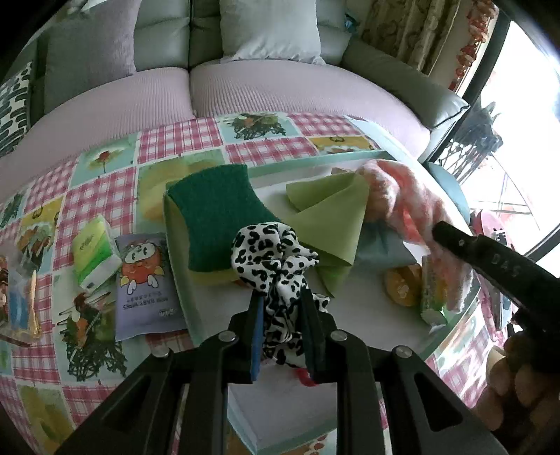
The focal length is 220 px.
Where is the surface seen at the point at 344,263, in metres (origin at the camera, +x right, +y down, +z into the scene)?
(0.047, 0.016, 0.151)

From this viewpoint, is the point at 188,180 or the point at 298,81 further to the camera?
the point at 298,81

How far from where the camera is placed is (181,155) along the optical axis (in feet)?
0.781

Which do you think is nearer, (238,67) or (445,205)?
(445,205)

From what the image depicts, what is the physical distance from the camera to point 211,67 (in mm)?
494

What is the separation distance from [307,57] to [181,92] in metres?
0.491

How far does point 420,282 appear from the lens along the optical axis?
170 millimetres

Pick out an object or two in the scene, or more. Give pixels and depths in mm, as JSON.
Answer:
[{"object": "tray", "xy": [315, 162], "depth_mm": 227}, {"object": "spotted scrunchie", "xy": [270, 252], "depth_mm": 123}]

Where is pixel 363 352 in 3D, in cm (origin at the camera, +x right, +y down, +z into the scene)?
(3.0, 4.0, 6.5)

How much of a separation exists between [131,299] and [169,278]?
0.037m

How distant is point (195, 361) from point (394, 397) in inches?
2.88

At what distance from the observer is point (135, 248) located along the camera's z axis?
0.155 metres

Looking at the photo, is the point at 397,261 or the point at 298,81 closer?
the point at 397,261

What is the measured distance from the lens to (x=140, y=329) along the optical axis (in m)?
0.125

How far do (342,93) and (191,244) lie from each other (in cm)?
56.4

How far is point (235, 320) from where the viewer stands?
9.2cm

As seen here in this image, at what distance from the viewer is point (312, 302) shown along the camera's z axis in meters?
0.101

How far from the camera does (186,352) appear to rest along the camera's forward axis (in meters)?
0.072
